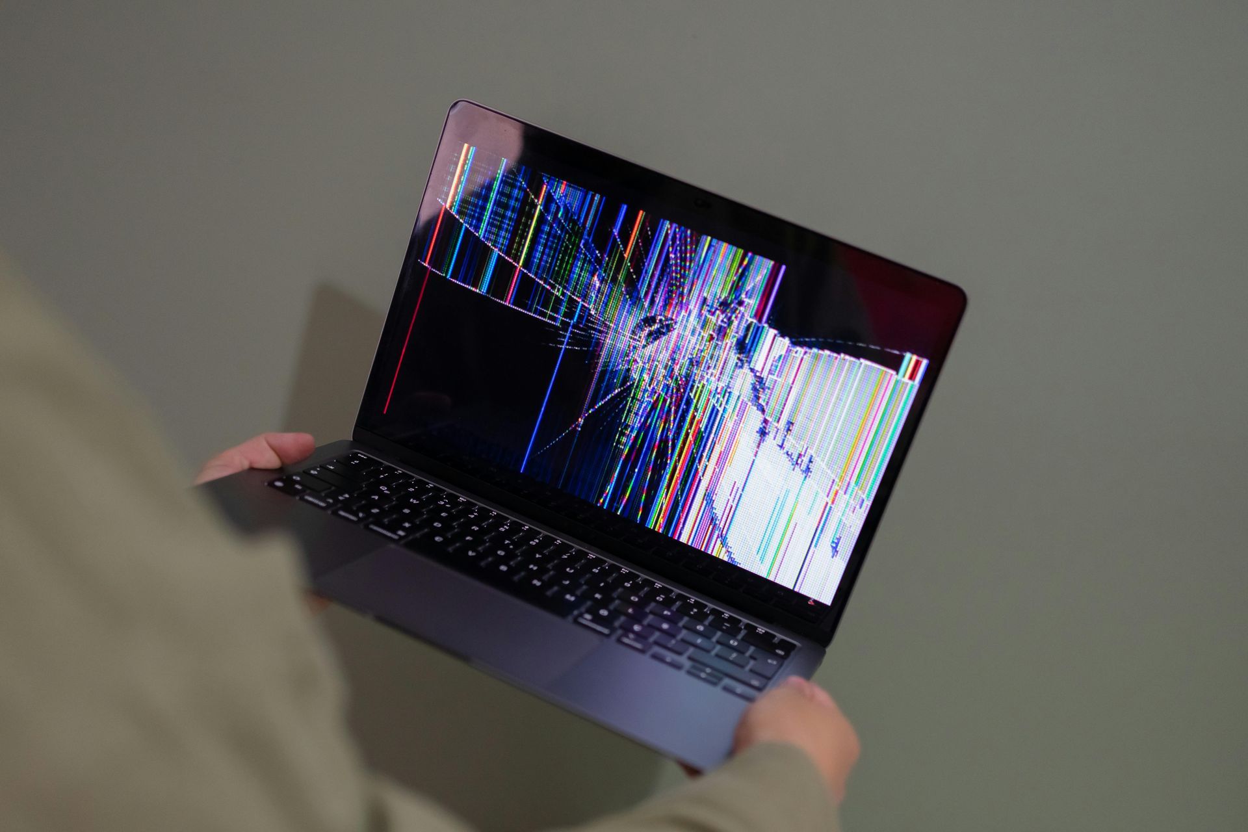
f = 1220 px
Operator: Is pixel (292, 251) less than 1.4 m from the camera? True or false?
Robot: True.
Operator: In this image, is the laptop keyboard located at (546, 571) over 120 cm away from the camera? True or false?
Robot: False.
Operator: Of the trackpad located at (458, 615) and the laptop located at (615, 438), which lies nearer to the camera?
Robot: The trackpad.
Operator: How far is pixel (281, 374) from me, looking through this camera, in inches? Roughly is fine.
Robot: 30 in.
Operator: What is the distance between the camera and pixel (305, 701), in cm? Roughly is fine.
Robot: 30 cm.
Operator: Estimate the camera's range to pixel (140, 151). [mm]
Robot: 745 mm.
